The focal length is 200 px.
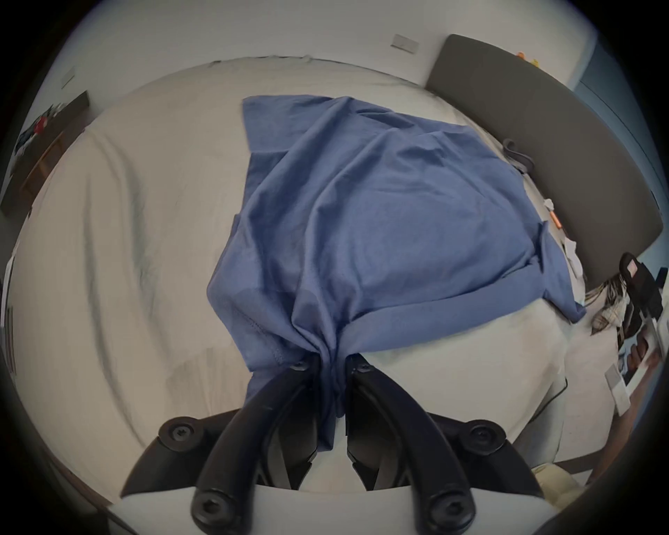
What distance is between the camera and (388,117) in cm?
28.3

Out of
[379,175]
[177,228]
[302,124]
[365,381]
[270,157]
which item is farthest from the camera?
[302,124]

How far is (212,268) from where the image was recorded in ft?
0.416

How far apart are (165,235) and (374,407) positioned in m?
0.190

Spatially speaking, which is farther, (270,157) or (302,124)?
(302,124)

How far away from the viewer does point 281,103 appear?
253 millimetres

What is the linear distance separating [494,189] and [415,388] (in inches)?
14.18

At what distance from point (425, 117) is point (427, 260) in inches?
19.24

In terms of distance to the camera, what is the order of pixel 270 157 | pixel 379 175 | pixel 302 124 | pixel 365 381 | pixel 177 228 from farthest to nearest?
pixel 302 124
pixel 379 175
pixel 270 157
pixel 177 228
pixel 365 381

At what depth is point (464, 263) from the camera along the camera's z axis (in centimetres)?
17.8

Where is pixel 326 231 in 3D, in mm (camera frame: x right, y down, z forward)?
(-7, -30, 159)

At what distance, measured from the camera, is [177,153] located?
17.1 cm

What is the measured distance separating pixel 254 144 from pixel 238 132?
4.9cm

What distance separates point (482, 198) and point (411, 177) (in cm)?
14.2

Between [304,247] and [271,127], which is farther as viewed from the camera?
[271,127]

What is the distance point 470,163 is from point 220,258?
41.4 centimetres

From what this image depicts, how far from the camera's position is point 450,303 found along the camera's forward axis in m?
0.152

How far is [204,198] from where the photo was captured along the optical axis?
150 mm

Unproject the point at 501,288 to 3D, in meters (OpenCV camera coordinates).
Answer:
(0.184, 0.022, 0.169)

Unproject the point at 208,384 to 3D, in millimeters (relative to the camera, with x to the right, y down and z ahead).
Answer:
(-79, 72, 94)

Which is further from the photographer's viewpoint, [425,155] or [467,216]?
[425,155]

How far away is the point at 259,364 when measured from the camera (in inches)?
4.22

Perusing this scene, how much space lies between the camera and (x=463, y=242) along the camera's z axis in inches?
7.49
